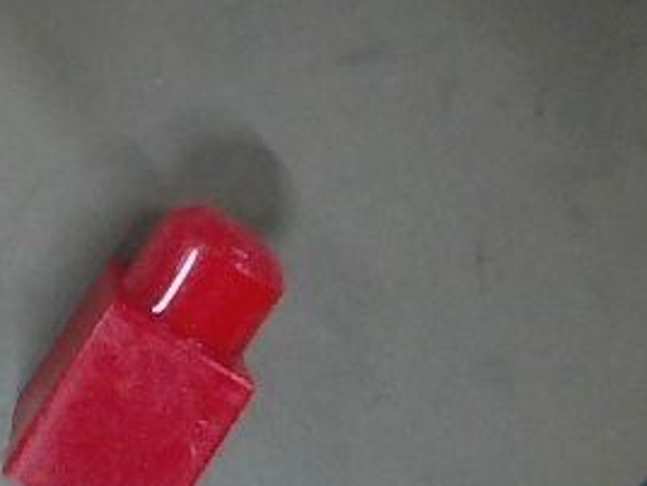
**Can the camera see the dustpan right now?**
No.

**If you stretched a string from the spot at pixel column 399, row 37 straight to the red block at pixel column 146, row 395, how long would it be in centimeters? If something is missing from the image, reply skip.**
8.6

